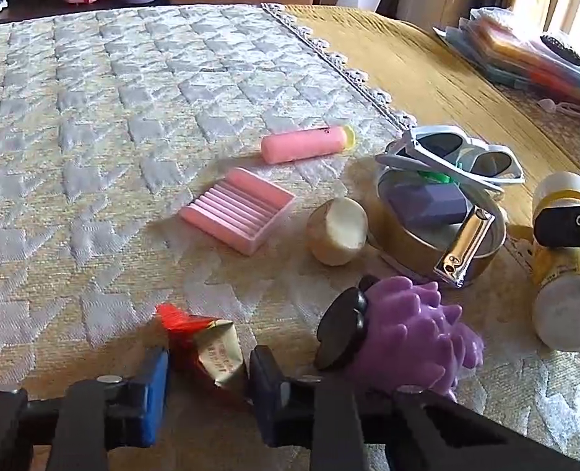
I want to know how far the spot at (490, 263) is from the spot at (13, 438). Use centimetres.
Answer: 23.6
Under 10 cm from the camera, the spot at (149, 332)?
Answer: No
Can you tell me which is farther away, the spot at (275, 411) or the spot at (551, 213)?
Answer: spot at (551, 213)
